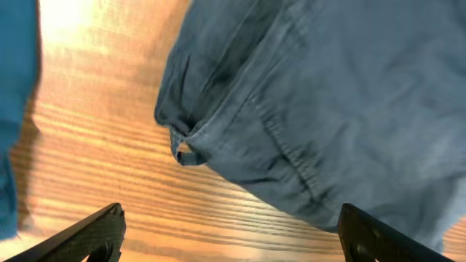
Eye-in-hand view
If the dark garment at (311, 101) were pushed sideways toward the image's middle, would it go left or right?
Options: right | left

left

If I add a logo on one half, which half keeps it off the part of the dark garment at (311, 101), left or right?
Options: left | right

left

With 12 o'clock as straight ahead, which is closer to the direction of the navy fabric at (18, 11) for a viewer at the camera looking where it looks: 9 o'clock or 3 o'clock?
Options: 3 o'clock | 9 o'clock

9 o'clock

